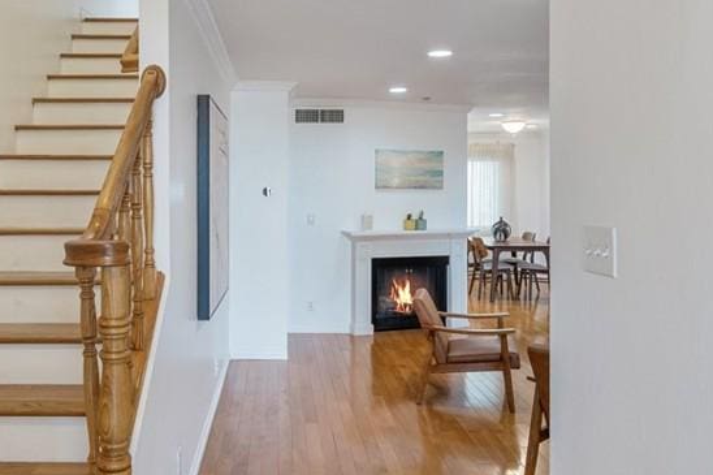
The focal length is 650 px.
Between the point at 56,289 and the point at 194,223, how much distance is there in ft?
2.73

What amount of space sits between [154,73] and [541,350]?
214cm

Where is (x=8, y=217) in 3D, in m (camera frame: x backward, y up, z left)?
(-2.94, 0.10, 1.68)

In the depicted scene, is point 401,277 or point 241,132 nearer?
point 241,132

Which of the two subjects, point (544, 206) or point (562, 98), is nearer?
point (562, 98)

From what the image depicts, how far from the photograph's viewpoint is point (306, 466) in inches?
131

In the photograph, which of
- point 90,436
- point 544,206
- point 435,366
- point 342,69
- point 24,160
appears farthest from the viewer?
point 544,206

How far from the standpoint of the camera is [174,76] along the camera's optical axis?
2.65m

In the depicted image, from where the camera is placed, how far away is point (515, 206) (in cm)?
1157

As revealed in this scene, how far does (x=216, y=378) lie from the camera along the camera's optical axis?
171 inches

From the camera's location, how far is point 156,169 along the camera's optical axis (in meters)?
2.43

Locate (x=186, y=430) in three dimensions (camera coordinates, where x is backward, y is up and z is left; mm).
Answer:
(-2941, -916, 809)

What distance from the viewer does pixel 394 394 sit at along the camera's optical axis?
473 cm

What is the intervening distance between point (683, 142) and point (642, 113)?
187 mm

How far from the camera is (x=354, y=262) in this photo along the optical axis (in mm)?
6821

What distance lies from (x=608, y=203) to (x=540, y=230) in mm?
10049

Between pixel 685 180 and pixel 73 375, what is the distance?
2.02m

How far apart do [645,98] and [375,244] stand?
17.6 feet

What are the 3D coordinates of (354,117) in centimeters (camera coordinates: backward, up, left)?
(-714, 129, 5)

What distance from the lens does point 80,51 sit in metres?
4.31

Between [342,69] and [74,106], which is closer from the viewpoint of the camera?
[74,106]

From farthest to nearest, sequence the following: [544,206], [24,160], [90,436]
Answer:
[544,206], [24,160], [90,436]

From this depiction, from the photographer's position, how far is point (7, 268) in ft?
9.02
